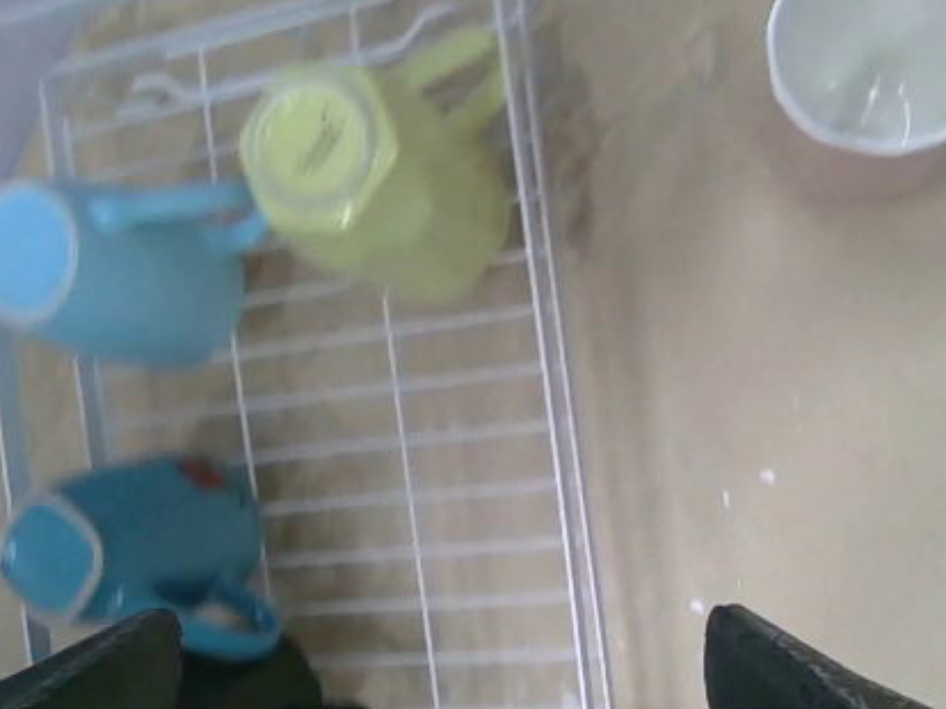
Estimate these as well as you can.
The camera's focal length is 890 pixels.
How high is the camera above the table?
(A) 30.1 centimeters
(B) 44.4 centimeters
B
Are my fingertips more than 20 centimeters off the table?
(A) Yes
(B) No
A
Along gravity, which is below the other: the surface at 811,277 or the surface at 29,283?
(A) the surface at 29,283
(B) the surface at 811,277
B
